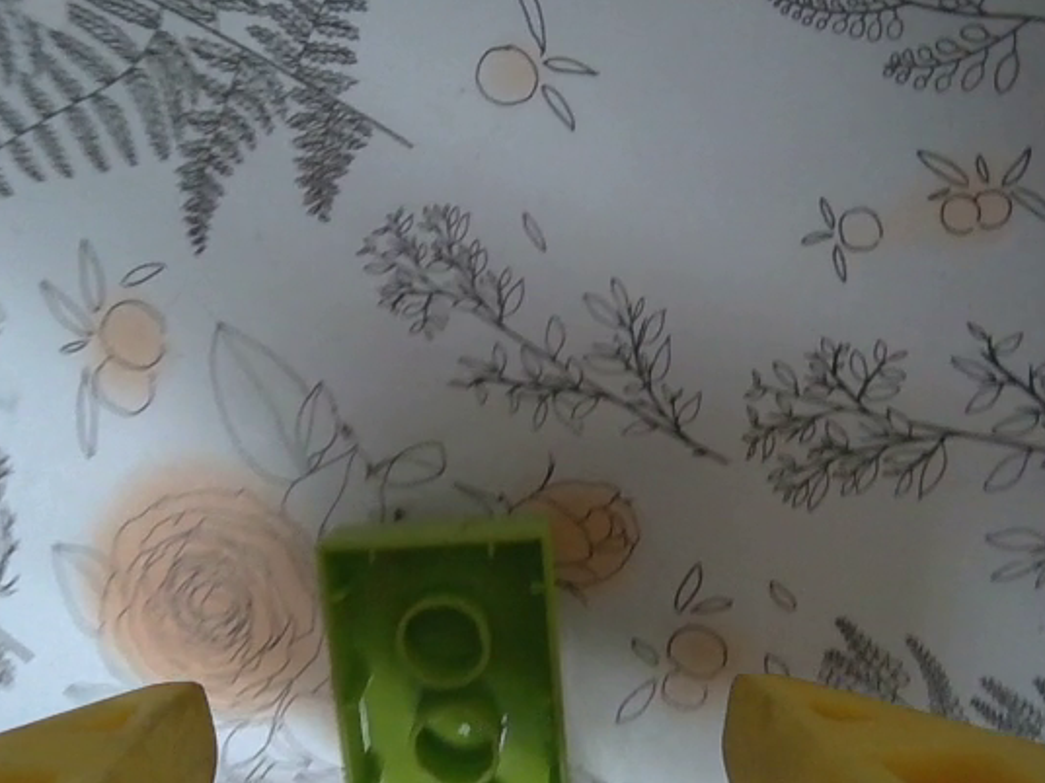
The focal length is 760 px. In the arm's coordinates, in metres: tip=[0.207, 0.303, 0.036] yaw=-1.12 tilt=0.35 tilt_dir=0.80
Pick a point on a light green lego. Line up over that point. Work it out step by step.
Light green lego: at (451, 727)
Going straight down, the gripper lands at: (478, 672)
Offset right in the picture ≈ -0.004 m
Offset up in the picture ≈ -0.009 m
Picture right, in the arm's axes = (cos(yaw), sin(yaw)) = (cos(-1.12), sin(-1.12)) = (0.436, -0.900)
Picture up, in the arm's axes = (-sin(yaw), cos(yaw)) = (0.900, 0.436)
Move = offset right × picture right + offset up × picture up = -0.004 × (0.436, -0.900) + (-0.009) × (0.900, 0.436) = (-0.010, 0.000) m
New position = tip + move = (0.207, 0.303) + (-0.010, 0.000) = (0.197, 0.303) m
Distance to move = √((-0.010)² + 0.000²) = 0.010 m
Lined up to begin with (within 0.02 m)? 0.010 < 0.02, so yes
